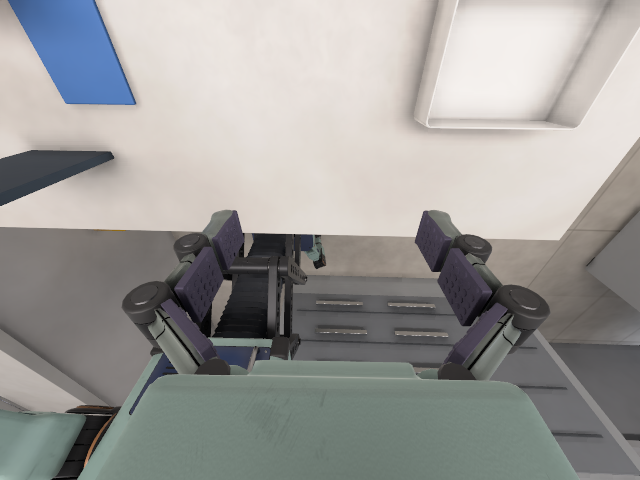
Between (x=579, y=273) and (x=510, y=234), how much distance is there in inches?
69.10

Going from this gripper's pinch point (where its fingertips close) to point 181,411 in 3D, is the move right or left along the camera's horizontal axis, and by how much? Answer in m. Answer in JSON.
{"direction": "left", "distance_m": 0.031}

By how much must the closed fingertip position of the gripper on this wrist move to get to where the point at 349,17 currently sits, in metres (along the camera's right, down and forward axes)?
(0.039, -0.326, 0.208)

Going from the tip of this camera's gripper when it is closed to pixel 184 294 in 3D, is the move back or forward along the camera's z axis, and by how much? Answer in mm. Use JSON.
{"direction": "back", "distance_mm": 52}

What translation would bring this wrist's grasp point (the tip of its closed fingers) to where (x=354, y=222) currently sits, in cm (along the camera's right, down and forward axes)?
(7.9, -3.4, 42.3)

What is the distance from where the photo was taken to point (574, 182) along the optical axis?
487 millimetres

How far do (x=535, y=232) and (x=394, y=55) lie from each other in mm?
529

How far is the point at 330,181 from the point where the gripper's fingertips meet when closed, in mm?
382

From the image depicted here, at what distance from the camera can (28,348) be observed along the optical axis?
0.78 m

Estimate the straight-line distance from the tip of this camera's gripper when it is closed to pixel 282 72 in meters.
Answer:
0.38

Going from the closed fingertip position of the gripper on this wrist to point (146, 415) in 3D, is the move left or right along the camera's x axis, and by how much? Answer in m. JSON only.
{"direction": "left", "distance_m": 0.037}

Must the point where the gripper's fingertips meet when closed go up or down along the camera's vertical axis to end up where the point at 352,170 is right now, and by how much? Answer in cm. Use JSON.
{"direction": "up", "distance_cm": 13.8}

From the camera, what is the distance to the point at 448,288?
10.5 cm

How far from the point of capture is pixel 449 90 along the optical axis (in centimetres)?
39.6

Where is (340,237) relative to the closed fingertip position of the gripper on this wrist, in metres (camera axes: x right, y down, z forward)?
(0.129, -0.008, 1.375)

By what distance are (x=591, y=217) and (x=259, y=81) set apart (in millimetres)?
1977

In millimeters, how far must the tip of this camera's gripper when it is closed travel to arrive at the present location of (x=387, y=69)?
382

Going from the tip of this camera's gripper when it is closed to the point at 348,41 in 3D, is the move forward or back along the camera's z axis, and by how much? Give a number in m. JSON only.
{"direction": "forward", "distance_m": 0.224}

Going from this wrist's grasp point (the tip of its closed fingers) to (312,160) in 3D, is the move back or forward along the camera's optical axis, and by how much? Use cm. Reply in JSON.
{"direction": "forward", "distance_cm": 33.7}

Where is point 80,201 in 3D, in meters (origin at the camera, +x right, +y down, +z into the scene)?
(-0.572, -0.092, 0.552)
